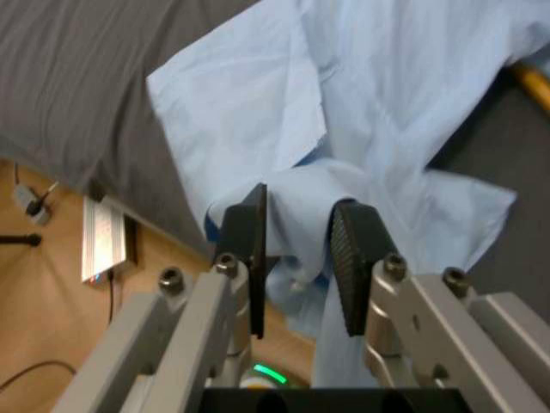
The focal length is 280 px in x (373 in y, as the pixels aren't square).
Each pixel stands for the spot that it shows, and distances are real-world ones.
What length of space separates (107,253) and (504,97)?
1160 mm

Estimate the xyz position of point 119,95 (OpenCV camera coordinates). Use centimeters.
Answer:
(-23.4, -12.8, 42.2)

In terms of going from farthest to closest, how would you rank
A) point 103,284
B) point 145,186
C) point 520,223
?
point 103,284, point 145,186, point 520,223

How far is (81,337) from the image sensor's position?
102.7cm

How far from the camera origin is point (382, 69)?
10.57 inches

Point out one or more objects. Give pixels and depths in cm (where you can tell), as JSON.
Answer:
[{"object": "shirt", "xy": [344, 103]}, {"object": "small white box", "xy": [103, 240], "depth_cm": 105.4}]

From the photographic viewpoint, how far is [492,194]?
254 millimetres

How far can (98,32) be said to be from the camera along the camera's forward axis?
0.49 metres

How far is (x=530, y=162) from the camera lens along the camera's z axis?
10.67 inches

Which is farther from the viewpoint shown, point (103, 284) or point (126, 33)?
point (103, 284)

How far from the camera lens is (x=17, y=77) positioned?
0.50 m

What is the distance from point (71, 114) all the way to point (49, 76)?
0.09 metres

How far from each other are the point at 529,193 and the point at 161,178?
0.42m

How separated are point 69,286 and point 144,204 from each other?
956 mm

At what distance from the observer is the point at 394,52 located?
27.1 cm

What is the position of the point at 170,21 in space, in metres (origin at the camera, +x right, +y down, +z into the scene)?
(-0.166, -0.227, 0.452)

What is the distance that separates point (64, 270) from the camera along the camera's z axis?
3.669ft

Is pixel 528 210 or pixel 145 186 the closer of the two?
pixel 528 210
